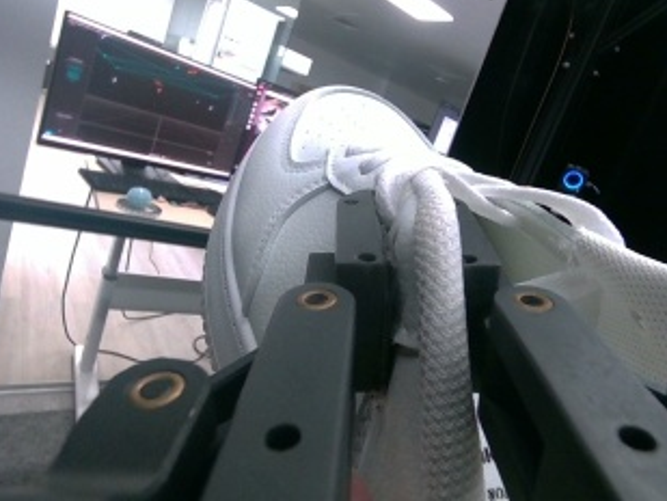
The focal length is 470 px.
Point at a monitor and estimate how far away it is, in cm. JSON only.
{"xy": [143, 109], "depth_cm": 140.5}
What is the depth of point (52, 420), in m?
1.40
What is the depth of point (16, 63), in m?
1.16
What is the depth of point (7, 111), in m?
1.19
